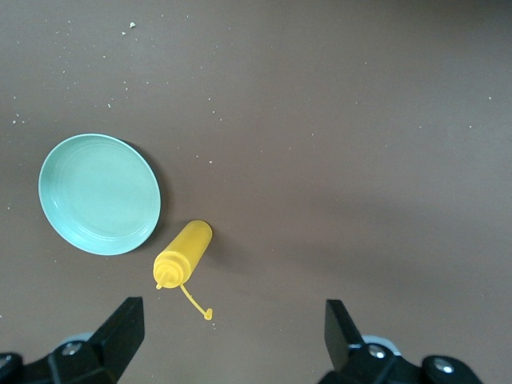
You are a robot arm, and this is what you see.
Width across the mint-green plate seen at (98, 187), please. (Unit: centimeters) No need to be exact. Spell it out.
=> Twenty centimetres.
